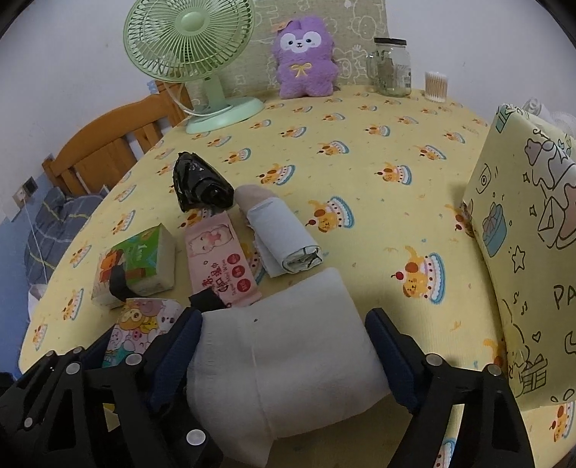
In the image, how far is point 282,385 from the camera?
0.078 metres

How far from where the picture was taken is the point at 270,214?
16.5 cm

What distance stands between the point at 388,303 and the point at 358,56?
602mm

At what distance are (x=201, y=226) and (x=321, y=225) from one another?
0.312ft

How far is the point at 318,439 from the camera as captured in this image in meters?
0.076

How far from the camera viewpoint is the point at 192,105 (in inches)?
23.14

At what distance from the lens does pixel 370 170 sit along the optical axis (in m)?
0.216

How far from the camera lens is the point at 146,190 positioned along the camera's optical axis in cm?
27.5

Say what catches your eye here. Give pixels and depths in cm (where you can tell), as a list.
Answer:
- white folded towel [287, 361]: 8.6 cm
- yellow party-print bag [535, 254]

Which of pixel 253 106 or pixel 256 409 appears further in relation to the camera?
pixel 253 106

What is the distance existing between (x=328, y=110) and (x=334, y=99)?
0.085 m

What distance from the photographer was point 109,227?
9.19 inches

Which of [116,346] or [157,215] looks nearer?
[116,346]

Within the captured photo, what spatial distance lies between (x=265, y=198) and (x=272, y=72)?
517 mm

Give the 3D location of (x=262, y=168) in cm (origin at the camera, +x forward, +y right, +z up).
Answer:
(24.7, -2.7, 7.0)

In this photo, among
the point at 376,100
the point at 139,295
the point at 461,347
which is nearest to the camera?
the point at 461,347

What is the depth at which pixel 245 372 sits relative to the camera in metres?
0.084

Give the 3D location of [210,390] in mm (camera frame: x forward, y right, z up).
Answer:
(77, -32, -63)
